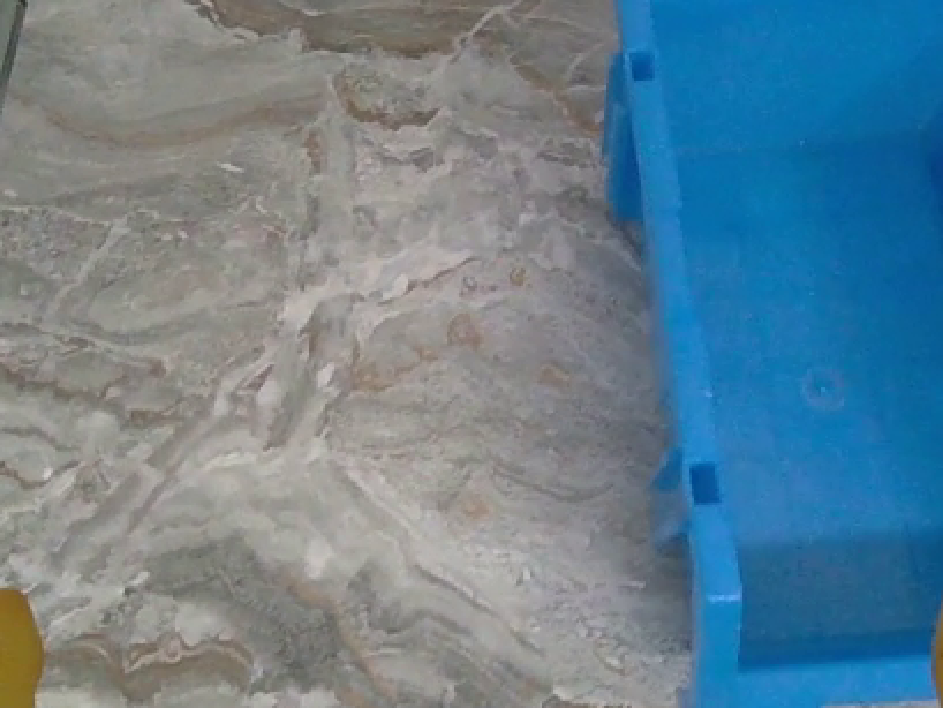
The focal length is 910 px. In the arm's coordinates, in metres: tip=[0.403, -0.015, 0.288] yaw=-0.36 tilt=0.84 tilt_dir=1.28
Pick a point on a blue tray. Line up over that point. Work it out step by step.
Blue tray: at (888, 174)
Where the gripper would land: (538, 660)
Gap right in the image ≈ 0.158 m
Gap up in the image ≈ 0.194 m
Image right, in the arm's axes = (cos(yaw), sin(yaw)) = (cos(-0.36), sin(-0.36)) = (0.936, -0.352)
Image up, in the arm's axes = (-sin(yaw), cos(yaw)) = (0.352, 0.936)
Move = gap right × image right + gap up × image up = 0.158 × (0.936, -0.352) + 0.194 × (0.352, 0.936) = (0.216, 0.126) m
Target = tip + move = (0.403, -0.015) + (0.216, 0.126) = (0.619, 0.111) m
Length of the move = √(0.216² + 0.126²) = 0.250 m
Lined up before moving (within 0.02 m)? 0.250 ≥ 0.02, so no
